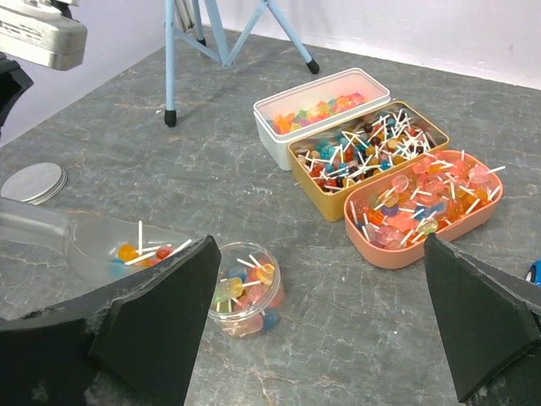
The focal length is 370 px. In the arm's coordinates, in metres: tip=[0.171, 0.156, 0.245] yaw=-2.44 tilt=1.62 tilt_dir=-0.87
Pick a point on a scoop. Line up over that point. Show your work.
Scoop: pixel (84, 236)
Going straight down, the gripper lands at: (342, 399)
Offset right in the picture ≈ -0.181 m
Offset up in the picture ≈ 0.072 m
Picture right, in the arm's axes = (cos(yaw), sin(yaw)) = (cos(-2.44), sin(-2.44)) = (-0.764, -0.645)
Picture up, in the arm's axes = (-sin(yaw), cos(yaw)) = (0.645, -0.764)
Move = offset right × picture right + offset up × picture up = -0.181 × (-0.764, -0.645) + 0.072 × (0.645, -0.764) = (0.185, 0.062) m
Target = tip + move = (0.171, 0.156) + (0.185, 0.062) = (0.356, 0.218) m
Distance to move = √(0.185² + 0.062²) = 0.195 m
Lined up before moving (within 0.02 m)? 0.195 ≥ 0.02, so no
